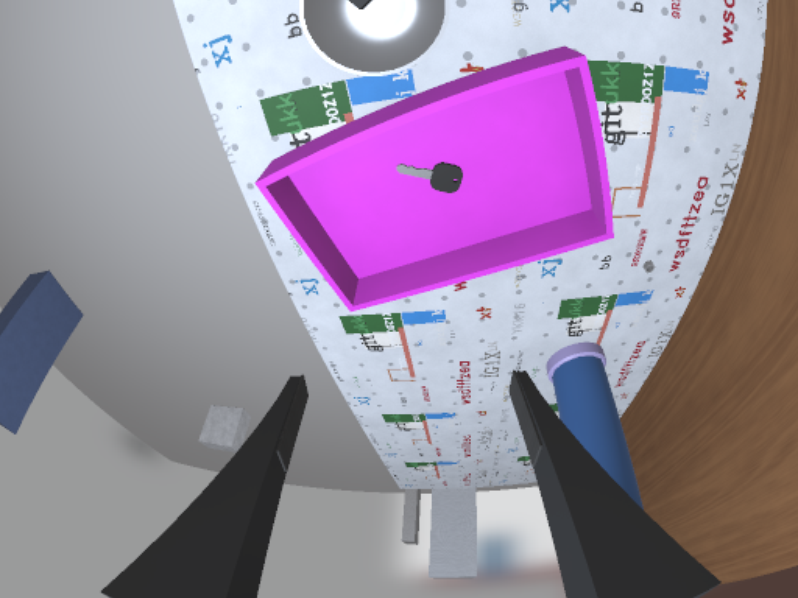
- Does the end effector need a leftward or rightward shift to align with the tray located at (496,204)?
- Right
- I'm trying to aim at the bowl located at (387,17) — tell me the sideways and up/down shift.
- 1.4 centimeters left, 16.3 centimeters up
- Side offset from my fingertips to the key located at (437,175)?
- 2.8 centimeters right
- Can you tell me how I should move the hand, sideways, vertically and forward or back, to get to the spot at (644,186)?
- 23.5 centimeters right, 4.1 centimeters up, 21.3 centimeters forward
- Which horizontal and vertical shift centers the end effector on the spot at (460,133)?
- 4.5 centimeters right, 7.4 centimeters up
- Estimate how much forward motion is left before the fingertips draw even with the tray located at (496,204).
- Roughly 22.8 centimeters
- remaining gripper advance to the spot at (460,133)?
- Roughly 21.0 centimeters
